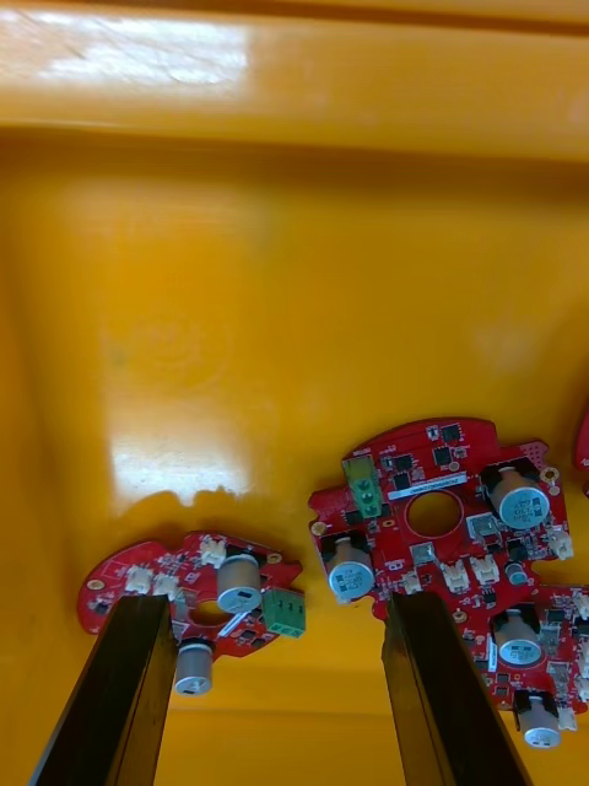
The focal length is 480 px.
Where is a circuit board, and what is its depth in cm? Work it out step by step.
Location: (471, 566)
Edges: (315, 545), (565, 508)
Apparent size = √((565 − 315)² + (545 − 508)²) = 253 px
Real size ≈ 9.1 cm
Distance from the camera = focal length × real size / apparent size = 480 × 9.1 / 253 = 17.3 cm
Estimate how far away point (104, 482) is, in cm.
18.0
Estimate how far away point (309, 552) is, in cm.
19.5
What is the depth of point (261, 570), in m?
0.191
